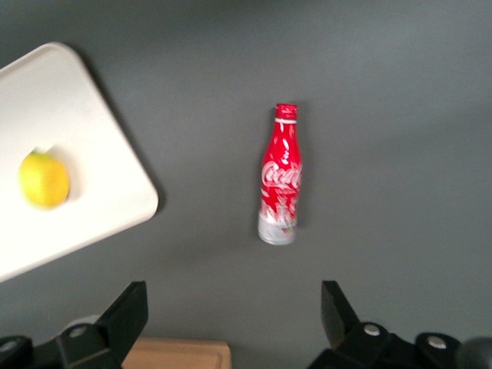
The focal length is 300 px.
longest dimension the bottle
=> 19 cm.
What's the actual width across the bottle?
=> 5 cm.
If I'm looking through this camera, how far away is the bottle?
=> 37 cm.
